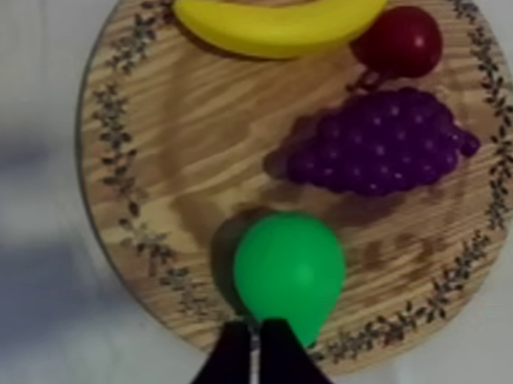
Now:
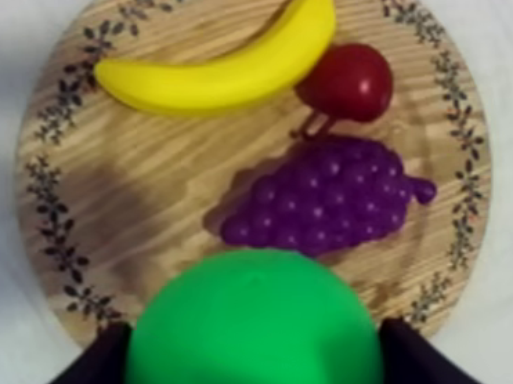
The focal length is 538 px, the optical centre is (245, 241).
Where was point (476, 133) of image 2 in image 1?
[507, 102]
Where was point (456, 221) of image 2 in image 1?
[493, 182]
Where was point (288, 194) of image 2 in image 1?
[354, 129]
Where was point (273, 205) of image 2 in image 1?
[339, 139]
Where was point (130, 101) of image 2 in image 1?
[209, 36]
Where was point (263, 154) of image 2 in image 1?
[321, 103]
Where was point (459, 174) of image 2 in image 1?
[494, 138]
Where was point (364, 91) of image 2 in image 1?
[419, 45]
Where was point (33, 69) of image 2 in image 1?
[111, 1]
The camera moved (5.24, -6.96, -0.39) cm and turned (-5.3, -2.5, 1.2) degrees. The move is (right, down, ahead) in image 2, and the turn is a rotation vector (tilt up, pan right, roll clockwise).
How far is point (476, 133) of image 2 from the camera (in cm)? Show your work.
In image 1: (507, 102)
Lens distortion: too large to triangulate
Estimated depth ≈ 36.5 cm
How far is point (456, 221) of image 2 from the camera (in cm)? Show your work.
In image 1: (493, 182)
Lens distortion: too large to triangulate
Estimated depth ≈ 37.7 cm
